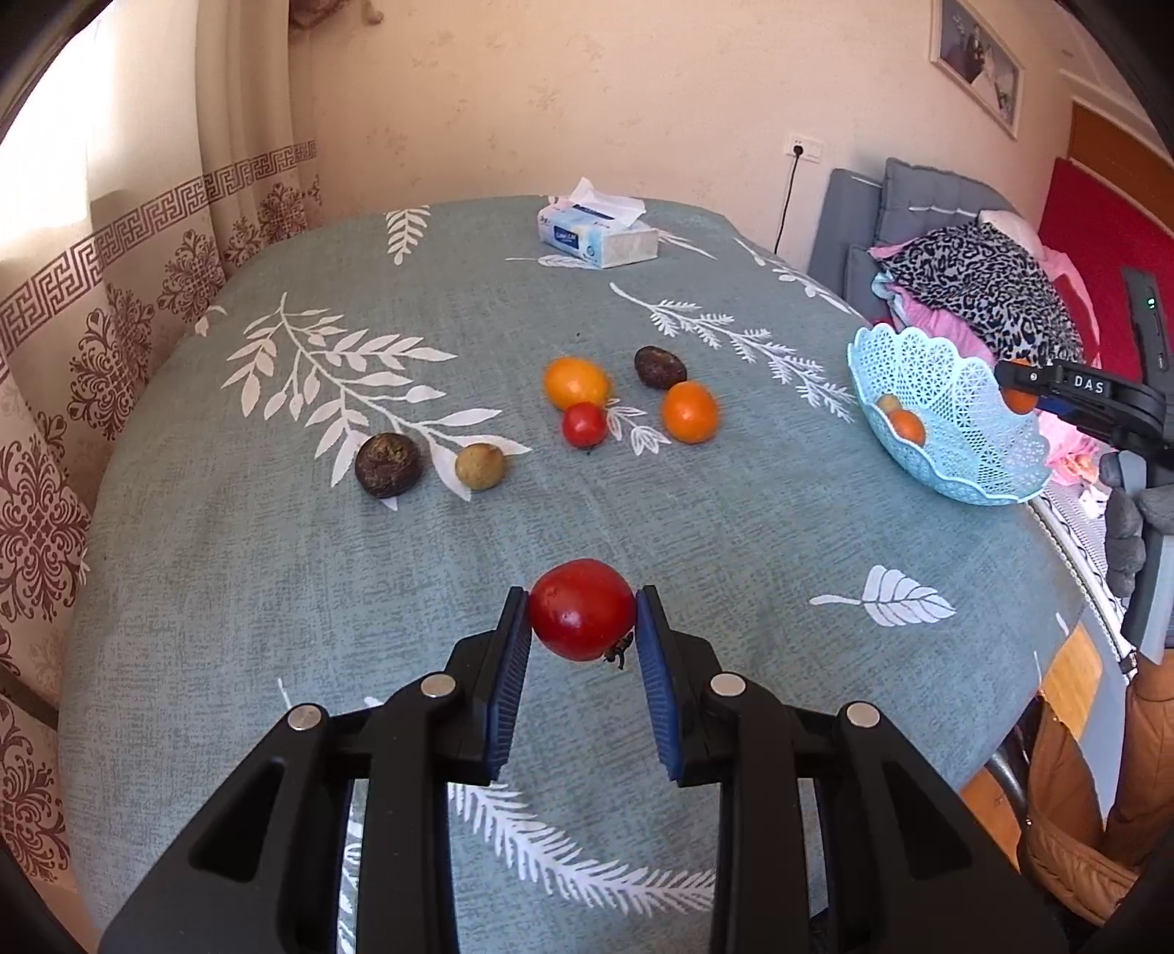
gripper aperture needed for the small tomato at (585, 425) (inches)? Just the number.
1.1
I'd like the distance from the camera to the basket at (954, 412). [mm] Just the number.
329
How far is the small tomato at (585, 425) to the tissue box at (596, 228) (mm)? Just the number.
305
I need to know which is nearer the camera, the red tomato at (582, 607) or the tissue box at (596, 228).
red tomato
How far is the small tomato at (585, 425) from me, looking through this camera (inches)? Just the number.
10.7
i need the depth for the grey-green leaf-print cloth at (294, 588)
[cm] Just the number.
19.6
